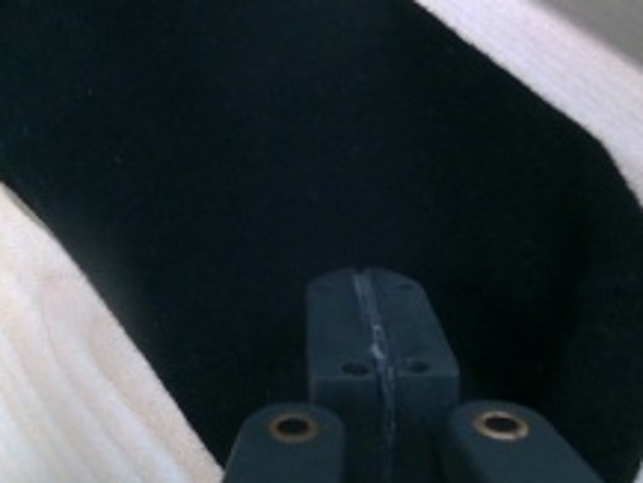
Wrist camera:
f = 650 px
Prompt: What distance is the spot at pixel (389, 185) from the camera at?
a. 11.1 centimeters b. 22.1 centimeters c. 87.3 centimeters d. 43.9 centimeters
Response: a

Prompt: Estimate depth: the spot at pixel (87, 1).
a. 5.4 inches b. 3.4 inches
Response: a

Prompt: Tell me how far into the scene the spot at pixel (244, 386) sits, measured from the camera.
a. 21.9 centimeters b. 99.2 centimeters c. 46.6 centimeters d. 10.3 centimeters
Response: d

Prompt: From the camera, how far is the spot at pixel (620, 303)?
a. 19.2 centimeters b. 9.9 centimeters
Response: b

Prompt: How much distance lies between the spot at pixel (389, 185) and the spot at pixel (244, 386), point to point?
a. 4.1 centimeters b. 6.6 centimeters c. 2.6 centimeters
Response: a

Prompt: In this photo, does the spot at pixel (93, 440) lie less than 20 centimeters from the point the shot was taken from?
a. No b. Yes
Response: b

